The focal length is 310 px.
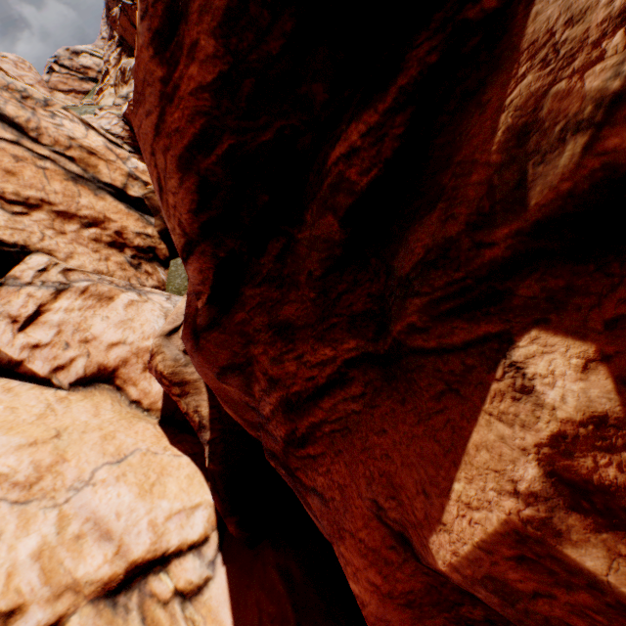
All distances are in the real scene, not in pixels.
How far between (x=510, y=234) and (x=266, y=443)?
469cm

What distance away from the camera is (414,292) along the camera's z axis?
258 centimetres

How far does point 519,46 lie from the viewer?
201 cm

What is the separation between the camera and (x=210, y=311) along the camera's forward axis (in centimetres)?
574

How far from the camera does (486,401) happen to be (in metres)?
2.25

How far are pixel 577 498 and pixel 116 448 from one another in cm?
1031

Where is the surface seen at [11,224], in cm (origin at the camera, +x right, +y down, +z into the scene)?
(-1265, -371, 1312)

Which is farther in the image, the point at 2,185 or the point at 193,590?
the point at 2,185

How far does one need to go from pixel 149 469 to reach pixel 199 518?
1.97 meters

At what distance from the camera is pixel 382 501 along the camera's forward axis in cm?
310

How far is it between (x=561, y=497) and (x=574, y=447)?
298 mm

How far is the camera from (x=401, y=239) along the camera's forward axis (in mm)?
3061

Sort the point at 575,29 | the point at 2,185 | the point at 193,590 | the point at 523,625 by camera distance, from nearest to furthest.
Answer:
the point at 575,29 < the point at 523,625 < the point at 193,590 < the point at 2,185

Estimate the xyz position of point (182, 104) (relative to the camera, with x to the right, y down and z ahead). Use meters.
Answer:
(-1.39, -2.22, 3.33)

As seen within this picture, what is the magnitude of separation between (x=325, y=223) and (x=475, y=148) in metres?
1.70

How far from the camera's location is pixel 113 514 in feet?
24.3

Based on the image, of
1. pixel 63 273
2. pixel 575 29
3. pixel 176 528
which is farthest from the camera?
pixel 63 273

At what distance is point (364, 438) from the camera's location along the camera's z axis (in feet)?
11.3

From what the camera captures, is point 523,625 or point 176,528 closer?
point 523,625

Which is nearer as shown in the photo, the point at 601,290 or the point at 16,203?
the point at 601,290

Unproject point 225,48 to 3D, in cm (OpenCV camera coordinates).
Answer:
(-85, -258, 305)

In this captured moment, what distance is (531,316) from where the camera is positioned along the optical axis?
209 centimetres

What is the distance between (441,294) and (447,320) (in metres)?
0.21
